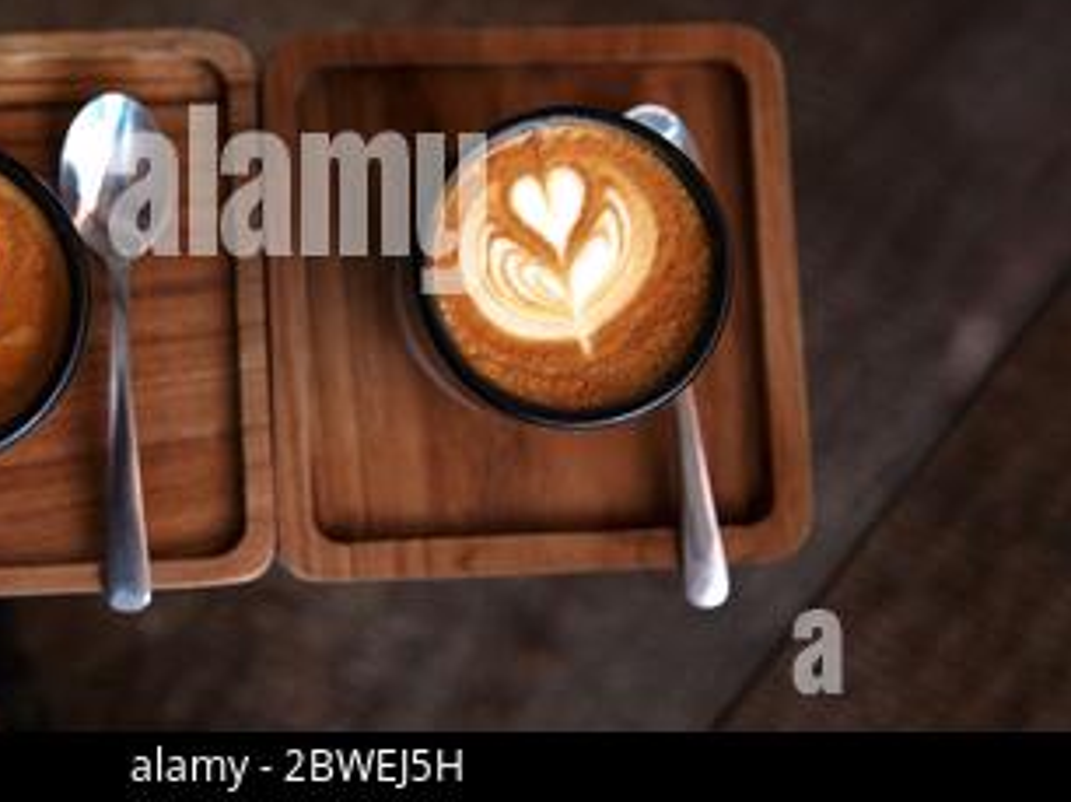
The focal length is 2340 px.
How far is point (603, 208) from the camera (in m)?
0.599
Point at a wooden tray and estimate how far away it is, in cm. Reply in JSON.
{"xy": [57, 467], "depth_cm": 61.4}
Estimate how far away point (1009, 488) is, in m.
0.784
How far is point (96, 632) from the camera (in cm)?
77.4
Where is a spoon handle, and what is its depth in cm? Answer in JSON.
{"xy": [124, 474], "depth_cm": 60.6}
